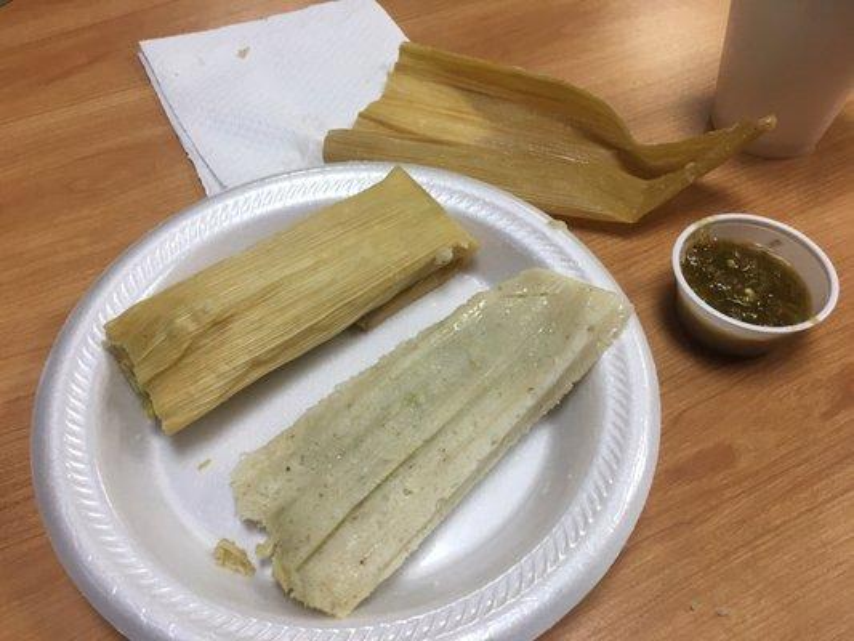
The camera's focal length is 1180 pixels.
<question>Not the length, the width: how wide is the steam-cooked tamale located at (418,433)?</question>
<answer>about 54 mm</answer>
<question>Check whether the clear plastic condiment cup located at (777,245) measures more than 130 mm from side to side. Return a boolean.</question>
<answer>false</answer>
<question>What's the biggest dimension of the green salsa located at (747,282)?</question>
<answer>about 52 mm</answer>
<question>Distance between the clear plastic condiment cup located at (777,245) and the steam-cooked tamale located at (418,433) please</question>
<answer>about 164 mm</answer>
